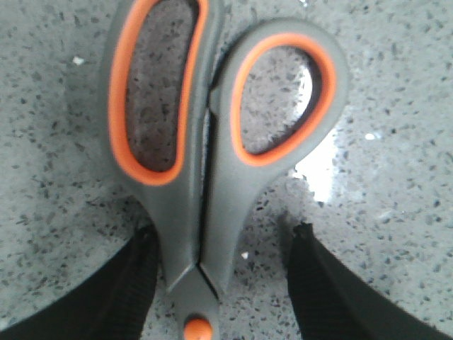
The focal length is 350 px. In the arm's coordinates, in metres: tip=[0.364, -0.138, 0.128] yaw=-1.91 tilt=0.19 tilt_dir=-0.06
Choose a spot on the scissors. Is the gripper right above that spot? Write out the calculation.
Scissors: at (199, 216)
Spot straight below the gripper: (226, 247)
Offset right in the picture ≈ -0.010 m
Offset up in the picture ≈ 0.010 m
Picture right, in the arm's axes = (cos(yaw), sin(yaw)) = (cos(-1.91), sin(-1.91)) = (-0.333, -0.943)
Picture up, in the arm's axes = (-sin(yaw), cos(yaw)) = (0.943, -0.333)
Move = offset right × picture right + offset up × picture up = -0.010 × (-0.333, -0.943) + 0.010 × (0.943, -0.333) = (0.013, 0.006) m
Target = tip + move = (0.364, -0.138) + (0.013, 0.006) = (0.377, -0.132) m
Distance to move = √(0.013² + 0.006²) = 0.014 m
Lined up (within 0.02 m)? 0.014 < 0.02, so yes
